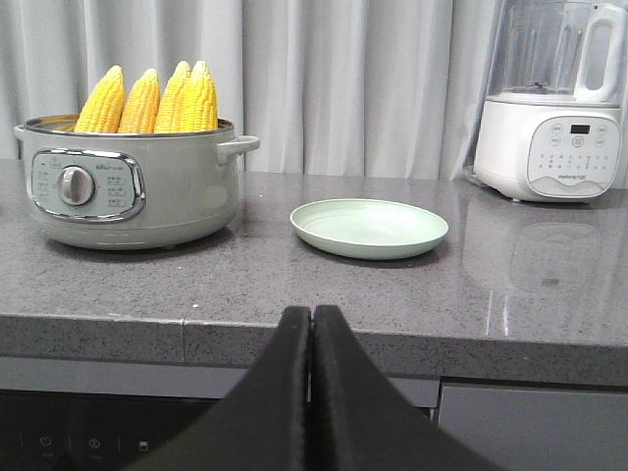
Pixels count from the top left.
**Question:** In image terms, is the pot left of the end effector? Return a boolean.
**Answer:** True

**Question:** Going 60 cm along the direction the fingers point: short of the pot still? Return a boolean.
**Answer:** False

